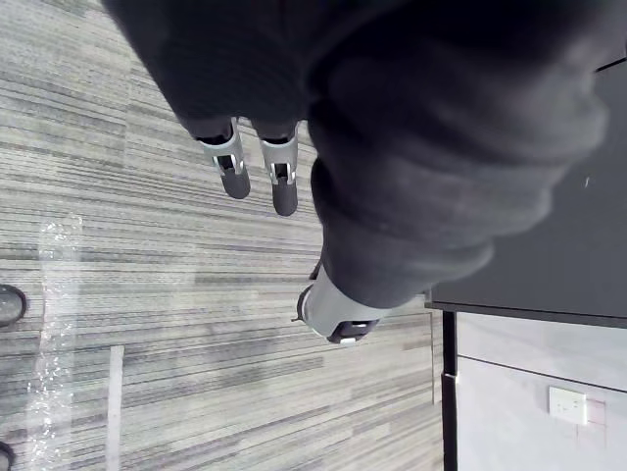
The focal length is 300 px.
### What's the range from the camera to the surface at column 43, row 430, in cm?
about 46.2 centimeters

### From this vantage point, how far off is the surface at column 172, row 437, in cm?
about 57.1 centimeters

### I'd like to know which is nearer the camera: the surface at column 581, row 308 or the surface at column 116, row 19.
the surface at column 116, row 19

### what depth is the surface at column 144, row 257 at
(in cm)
about 55.0 centimeters

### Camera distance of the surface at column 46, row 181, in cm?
about 46.8 centimeters

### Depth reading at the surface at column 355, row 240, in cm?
about 8.3 centimeters

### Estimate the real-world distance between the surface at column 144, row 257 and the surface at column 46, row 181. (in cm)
about 18.3 centimeters

